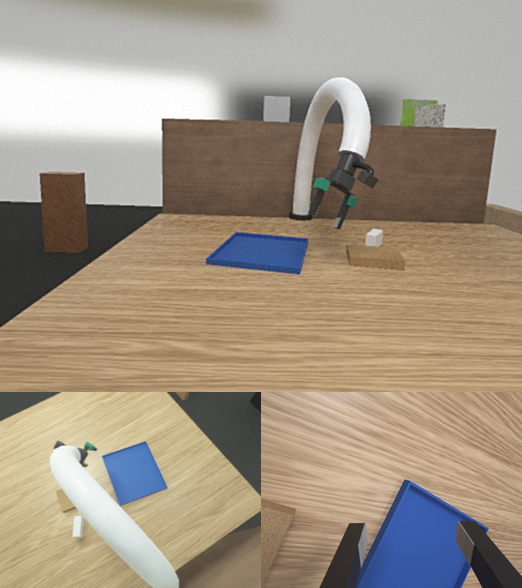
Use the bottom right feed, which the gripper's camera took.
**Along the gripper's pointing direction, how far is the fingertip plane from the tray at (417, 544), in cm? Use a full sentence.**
Depth-wise, along the approach, the tray at (417, 544) lies in front of the fingers by 12.0 cm.

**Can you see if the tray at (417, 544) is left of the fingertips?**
no

